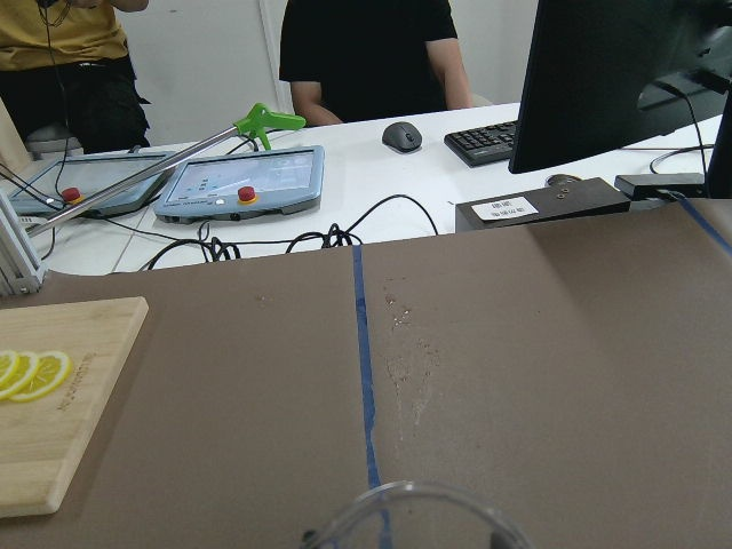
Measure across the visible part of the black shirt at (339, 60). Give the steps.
Physical size ≈ 42.0 cm
Opposite edges: (280, 60), (428, 60)
Apparent size = 428 − 280 = 148 px
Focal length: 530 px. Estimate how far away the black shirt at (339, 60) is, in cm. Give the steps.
Distance = focal length × physical size ÷ apparent size = 530 × 42.0 ÷ 148 = 150.4 cm
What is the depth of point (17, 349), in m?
0.517
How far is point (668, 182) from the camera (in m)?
0.811
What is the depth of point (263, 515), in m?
0.376
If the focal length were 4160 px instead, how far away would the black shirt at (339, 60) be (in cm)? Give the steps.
Distance = focal length × physical size ÷ apparent size = 4160 × 42.0 ÷ 148 = 1180.5 cm
